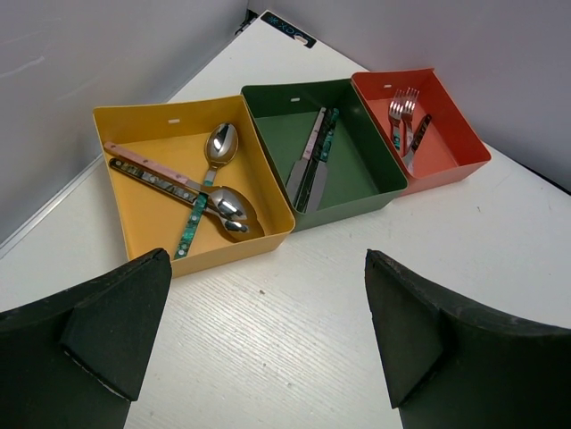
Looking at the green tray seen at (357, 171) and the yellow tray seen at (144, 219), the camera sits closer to the yellow tray.
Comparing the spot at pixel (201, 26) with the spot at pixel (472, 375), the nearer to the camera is the spot at pixel (472, 375).
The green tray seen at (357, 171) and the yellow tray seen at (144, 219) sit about 31.6 cm from each other.
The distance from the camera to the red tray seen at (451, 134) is 61.3 cm.
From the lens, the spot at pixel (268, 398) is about 36.5 cm away.
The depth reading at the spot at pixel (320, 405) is 37.6 cm.
